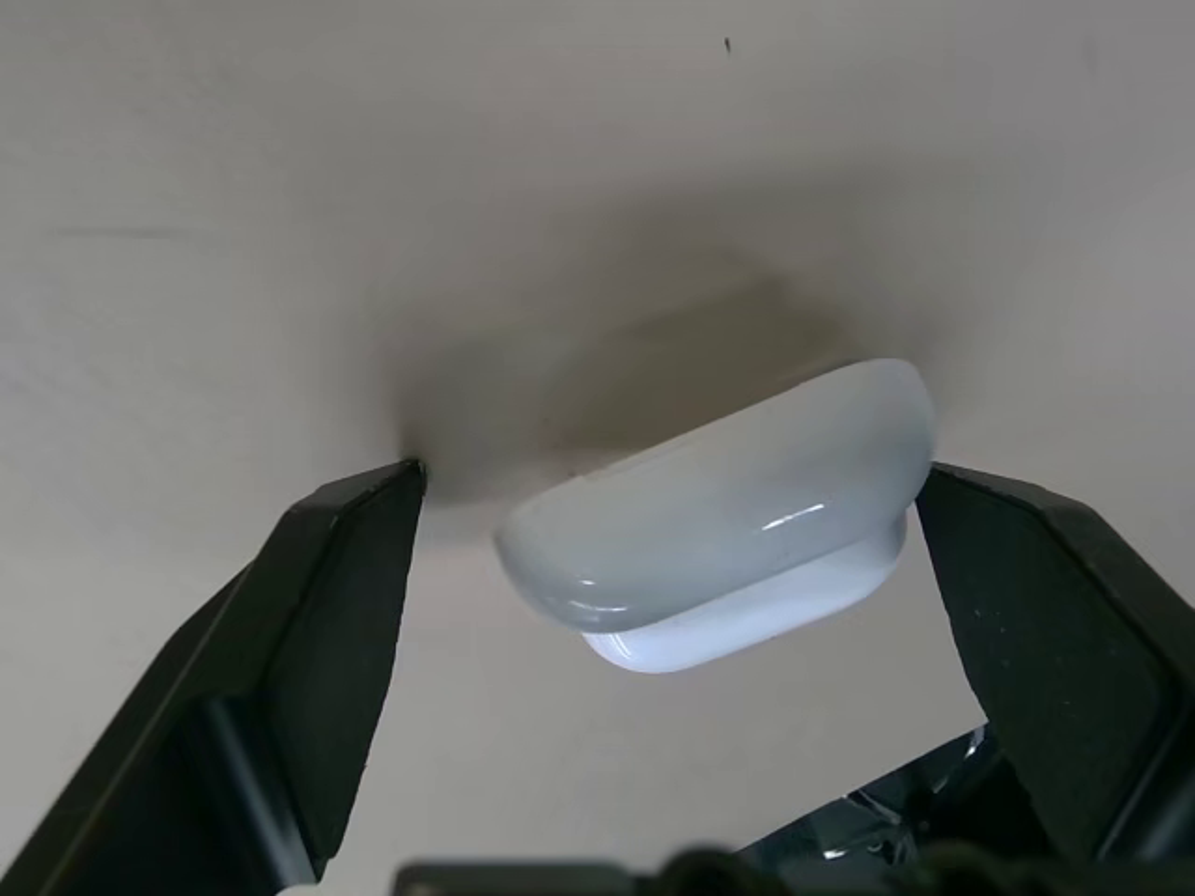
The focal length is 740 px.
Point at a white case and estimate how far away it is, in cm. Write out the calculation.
Position in the image: (719, 525)
Edges: (544, 611), (932, 450)
Span in pixels = sqrt((932 - 544)^2 + (611 - 450)^2) = 420 px
Physical span ≈ 4.8 cm
Distance from the camera = focal length * physical span / span in pixels = 740 * 4.8 / 420 = 8.5 cm
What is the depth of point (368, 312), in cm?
8.5
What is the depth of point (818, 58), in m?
0.078
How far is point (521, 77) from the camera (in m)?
0.074
